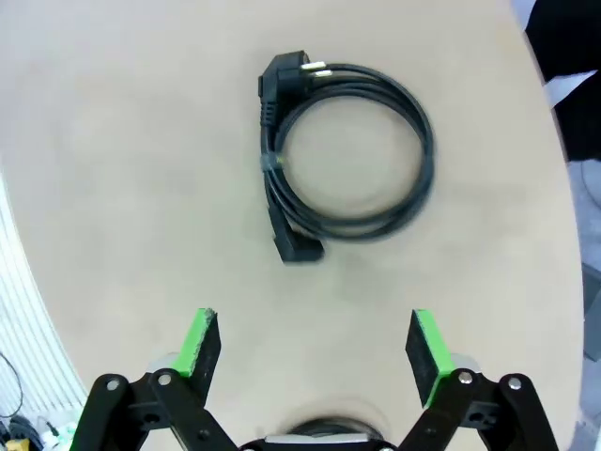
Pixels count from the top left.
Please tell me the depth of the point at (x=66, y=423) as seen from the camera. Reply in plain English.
It's roughly 468 millimeters from the lens.
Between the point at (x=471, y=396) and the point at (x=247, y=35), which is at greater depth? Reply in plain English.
That's the point at (x=247, y=35).
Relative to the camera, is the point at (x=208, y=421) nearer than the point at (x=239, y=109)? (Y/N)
Y
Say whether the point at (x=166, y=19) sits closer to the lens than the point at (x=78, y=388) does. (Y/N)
Y
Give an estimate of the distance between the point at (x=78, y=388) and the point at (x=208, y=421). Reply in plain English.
They're about 602 millimeters apart.
